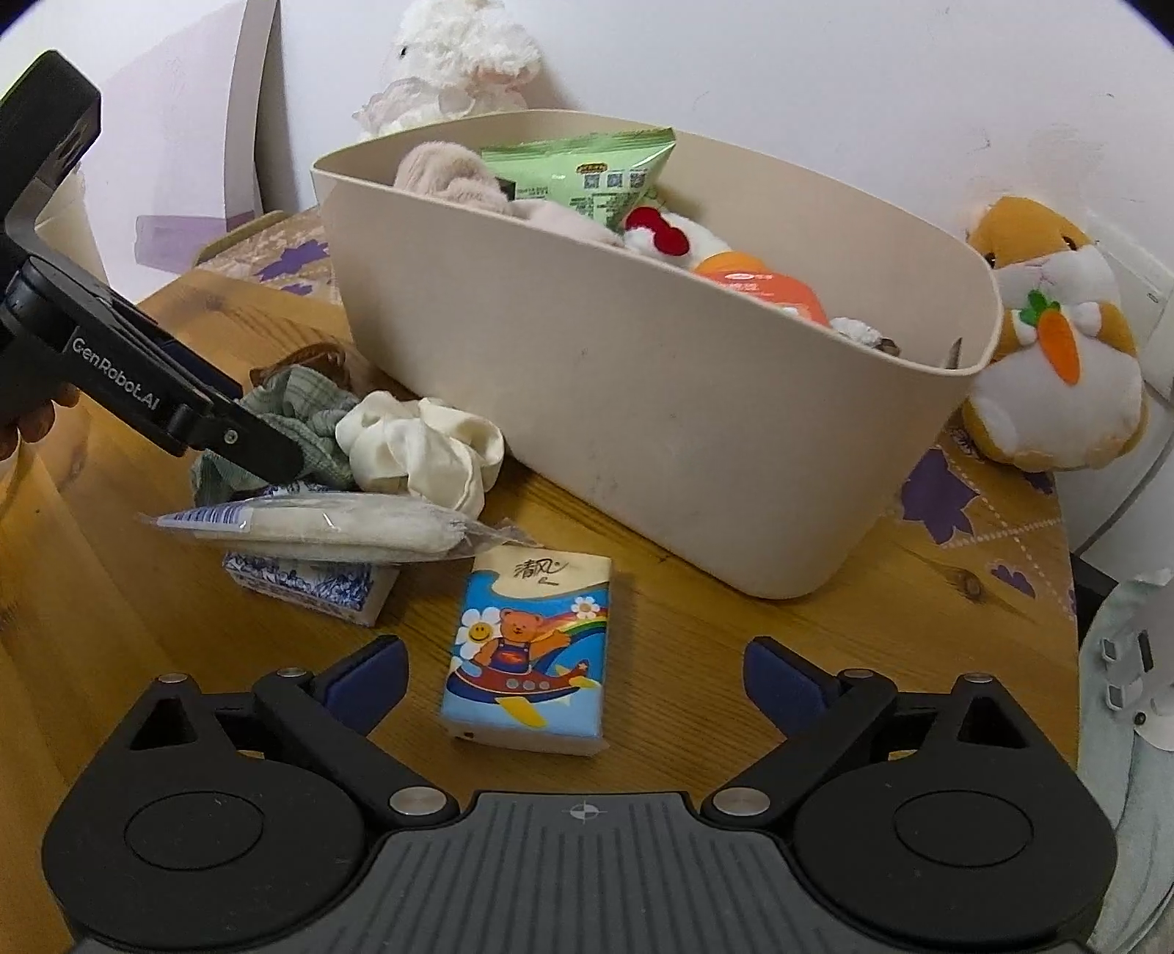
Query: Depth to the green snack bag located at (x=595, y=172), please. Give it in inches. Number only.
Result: 9.8
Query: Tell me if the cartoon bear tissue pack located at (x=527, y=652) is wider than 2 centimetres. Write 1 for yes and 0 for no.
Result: 1
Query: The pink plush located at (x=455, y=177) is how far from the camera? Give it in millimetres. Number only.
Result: 161
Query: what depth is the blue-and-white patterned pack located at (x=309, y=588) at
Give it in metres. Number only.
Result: 0.166
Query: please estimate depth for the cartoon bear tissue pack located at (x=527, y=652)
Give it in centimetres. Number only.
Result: 15.5
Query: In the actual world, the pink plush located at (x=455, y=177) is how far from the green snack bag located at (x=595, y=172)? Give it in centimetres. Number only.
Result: 12.0
